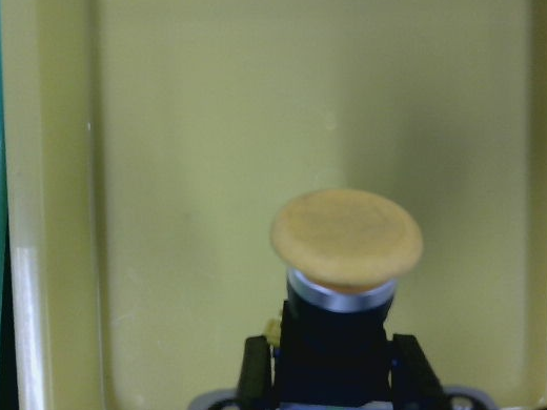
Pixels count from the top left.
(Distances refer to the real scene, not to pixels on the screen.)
1. Distance, the spot at (18,334) to the spot at (397,121)?
0.184 metres
2. Distance, the spot at (410,262) to the spot at (542,61)?
0.156 metres
3. Distance, the spot at (46,341) to the spot at (186,271)?
0.062 metres
